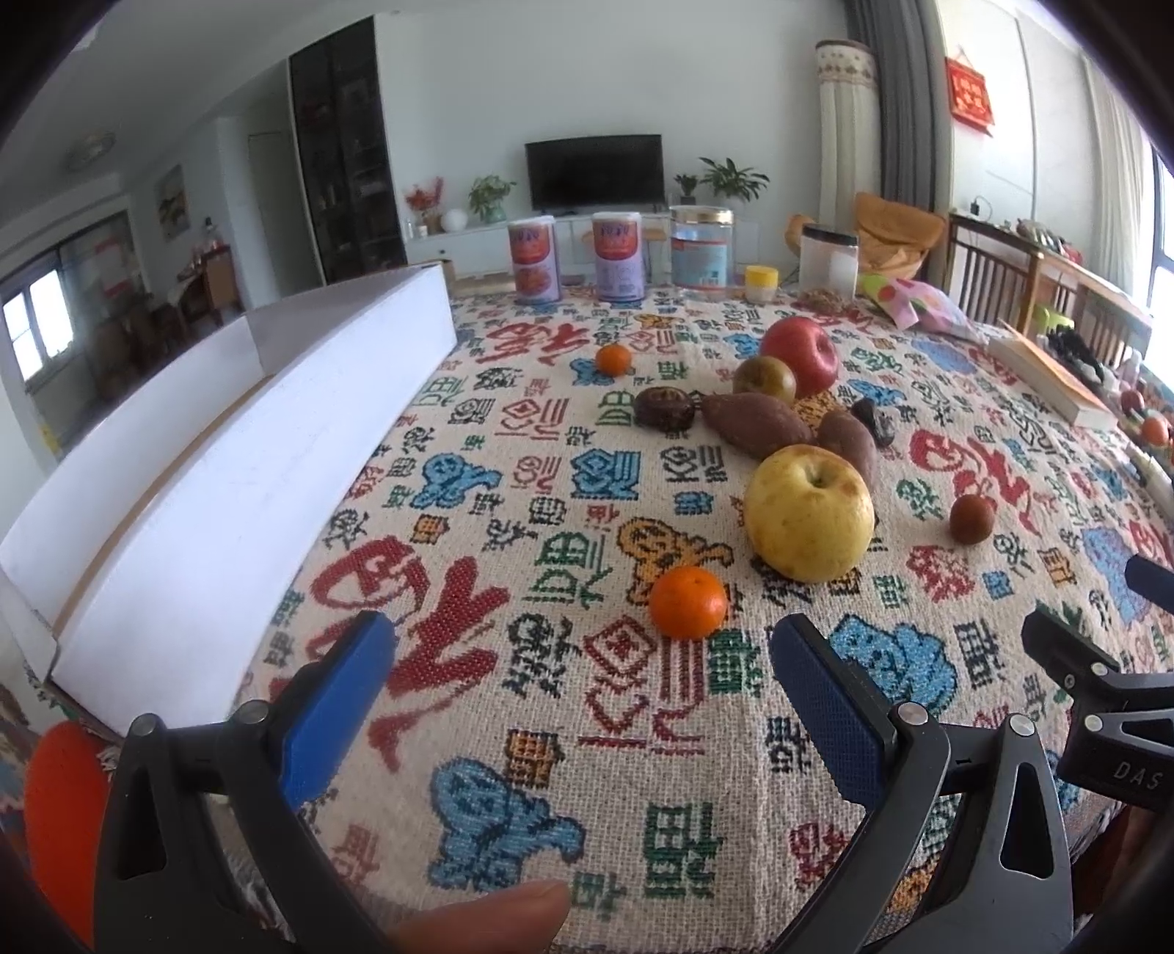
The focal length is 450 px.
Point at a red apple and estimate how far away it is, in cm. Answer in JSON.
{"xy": [802, 354], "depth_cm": 30.1}
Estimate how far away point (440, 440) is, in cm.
32.9
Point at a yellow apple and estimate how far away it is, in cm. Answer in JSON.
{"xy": [810, 514], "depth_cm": 17.7}
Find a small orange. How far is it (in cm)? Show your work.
Location: (689, 603)
Edges: (688, 564), (688, 641)
Size in pixels = 641 - 564 = 77 px
Actual size ≈ 3.2 cm
Depth = focal length * actual size / size in pixels = 450 * 3.2 / 77 = 18.7 cm
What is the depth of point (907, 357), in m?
0.405
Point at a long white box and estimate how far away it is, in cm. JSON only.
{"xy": [243, 454], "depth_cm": 18.5}
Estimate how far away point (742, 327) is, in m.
0.469
